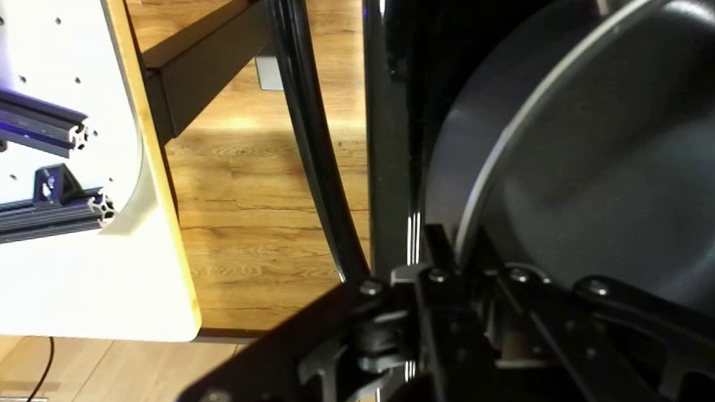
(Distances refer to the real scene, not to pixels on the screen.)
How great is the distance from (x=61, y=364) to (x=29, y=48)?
4.942 ft

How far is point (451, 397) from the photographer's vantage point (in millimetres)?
75

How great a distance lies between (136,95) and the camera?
36.3 centimetres

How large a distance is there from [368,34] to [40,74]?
10.39 inches

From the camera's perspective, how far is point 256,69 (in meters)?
1.156

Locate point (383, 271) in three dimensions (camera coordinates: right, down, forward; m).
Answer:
(0.016, 0.043, 0.287)

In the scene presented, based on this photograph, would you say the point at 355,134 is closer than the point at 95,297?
No

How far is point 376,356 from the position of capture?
120 mm

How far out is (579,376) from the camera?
0.083 m

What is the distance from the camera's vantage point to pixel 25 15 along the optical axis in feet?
1.076

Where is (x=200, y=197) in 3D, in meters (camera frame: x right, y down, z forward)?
(-0.443, -0.009, 1.367)

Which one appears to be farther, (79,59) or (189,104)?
(189,104)

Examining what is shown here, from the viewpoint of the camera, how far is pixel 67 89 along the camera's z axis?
1.155 feet

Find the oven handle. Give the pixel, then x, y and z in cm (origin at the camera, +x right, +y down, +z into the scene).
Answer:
(311, 114), at (-3.0, -5.7, 32.0)

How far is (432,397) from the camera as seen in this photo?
82 millimetres

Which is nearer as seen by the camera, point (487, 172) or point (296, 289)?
point (487, 172)

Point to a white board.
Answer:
(80, 284)

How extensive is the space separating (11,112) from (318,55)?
848 millimetres

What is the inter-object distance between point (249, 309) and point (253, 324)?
0.228 ft
